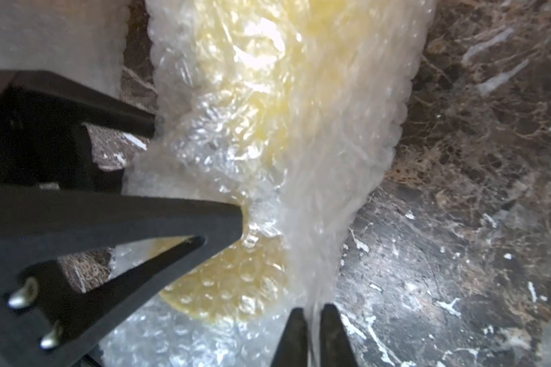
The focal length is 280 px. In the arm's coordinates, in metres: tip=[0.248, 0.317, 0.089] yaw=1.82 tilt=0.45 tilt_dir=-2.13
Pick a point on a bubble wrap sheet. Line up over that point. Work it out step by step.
Bubble wrap sheet: pixel (38, 11)
Where the gripper would land: (355, 234)
Gap right in the image ≈ -0.150 m
Gap up in the image ≈ 0.113 m
Image right, in the arm's axes = (cos(yaw), sin(yaw)) = (cos(1.82), sin(1.82)) = (-0.247, 0.969)
Image up, in the arm's axes = (-sin(yaw), cos(yaw)) = (-0.969, -0.247)
Move = gap right × image right + gap up × image up = -0.150 × (-0.247, 0.969) + 0.113 × (-0.969, -0.247) = (-0.072, -0.173) m
Goal = tip + move = (0.248, 0.317) + (-0.072, -0.173) = (0.176, 0.144) m
Length of the move = √((-0.072)² + (-0.173)²) = 0.187 m
Lined up to begin with (within 0.02 m)? 0.187 ≥ 0.02, so no
